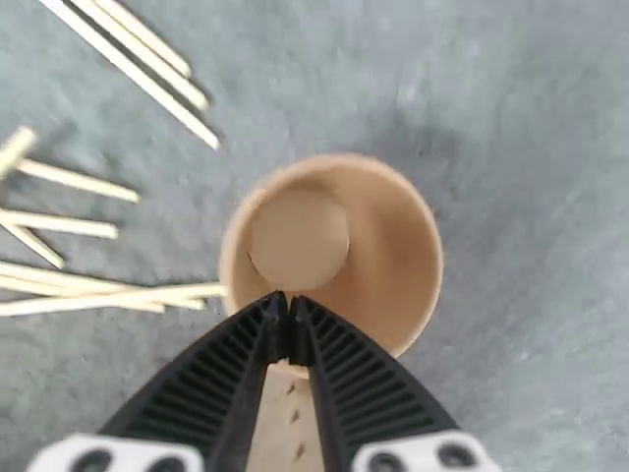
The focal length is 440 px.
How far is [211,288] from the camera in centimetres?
23.5

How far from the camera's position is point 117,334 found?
23.6cm

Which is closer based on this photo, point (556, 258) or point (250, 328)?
point (250, 328)

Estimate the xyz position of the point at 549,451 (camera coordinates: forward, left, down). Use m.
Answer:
(0.311, -0.158, 0.150)

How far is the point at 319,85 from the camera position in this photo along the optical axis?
8.58 inches

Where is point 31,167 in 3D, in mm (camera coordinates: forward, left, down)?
(206, 135, -32)

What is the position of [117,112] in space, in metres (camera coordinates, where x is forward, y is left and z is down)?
(0.209, 0.097, -0.058)

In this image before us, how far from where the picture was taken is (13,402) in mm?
238

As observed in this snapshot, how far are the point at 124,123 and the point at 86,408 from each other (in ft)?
0.513

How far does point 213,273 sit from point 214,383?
5.69 inches

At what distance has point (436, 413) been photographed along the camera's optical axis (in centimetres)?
8.6

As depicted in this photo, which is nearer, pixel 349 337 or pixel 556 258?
pixel 349 337

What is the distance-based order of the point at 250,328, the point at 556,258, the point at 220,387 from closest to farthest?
the point at 220,387, the point at 250,328, the point at 556,258

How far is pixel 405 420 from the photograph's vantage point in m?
0.084

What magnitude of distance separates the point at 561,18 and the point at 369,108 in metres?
0.108

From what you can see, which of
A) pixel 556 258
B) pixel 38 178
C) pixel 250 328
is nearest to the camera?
pixel 250 328

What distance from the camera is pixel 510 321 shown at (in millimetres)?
274

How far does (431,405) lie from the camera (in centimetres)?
8.8

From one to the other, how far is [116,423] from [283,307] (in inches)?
2.36

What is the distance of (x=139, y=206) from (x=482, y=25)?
0.193 metres

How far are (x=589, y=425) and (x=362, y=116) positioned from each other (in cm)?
26.8

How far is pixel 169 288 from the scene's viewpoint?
0.758ft
